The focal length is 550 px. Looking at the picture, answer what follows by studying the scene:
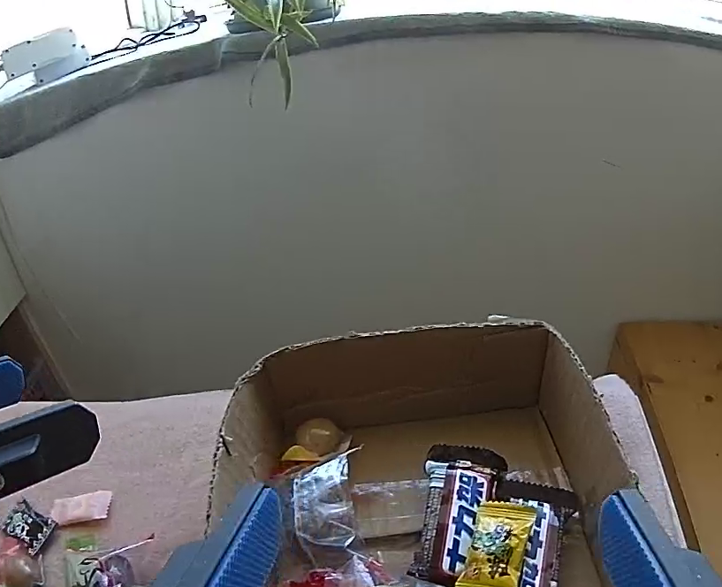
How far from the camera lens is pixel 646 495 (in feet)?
0.78

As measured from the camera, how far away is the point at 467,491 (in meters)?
0.24

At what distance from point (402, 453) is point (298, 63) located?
47.0 cm

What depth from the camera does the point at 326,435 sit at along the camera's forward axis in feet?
0.93

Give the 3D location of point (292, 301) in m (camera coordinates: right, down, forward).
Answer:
(-0.096, 0.009, 0.764)

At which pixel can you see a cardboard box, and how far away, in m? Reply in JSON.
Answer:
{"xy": [574, 379], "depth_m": 0.249}

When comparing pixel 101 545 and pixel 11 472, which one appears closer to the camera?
pixel 11 472

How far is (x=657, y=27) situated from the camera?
507 millimetres

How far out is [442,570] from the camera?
21.1cm

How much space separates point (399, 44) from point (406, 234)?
0.795 feet

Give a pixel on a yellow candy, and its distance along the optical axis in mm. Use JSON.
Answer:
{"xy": [499, 543], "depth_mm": 207}

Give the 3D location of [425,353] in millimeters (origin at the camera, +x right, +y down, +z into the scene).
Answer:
(35, 32, 291)

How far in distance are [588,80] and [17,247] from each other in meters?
0.85

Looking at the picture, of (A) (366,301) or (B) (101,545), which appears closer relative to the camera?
(B) (101,545)

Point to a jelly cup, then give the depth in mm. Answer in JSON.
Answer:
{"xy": [318, 437], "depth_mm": 283}

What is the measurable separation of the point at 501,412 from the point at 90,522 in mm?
261

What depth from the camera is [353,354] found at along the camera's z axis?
0.952 feet

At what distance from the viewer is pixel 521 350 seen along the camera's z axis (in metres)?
0.28

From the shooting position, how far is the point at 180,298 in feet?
2.56
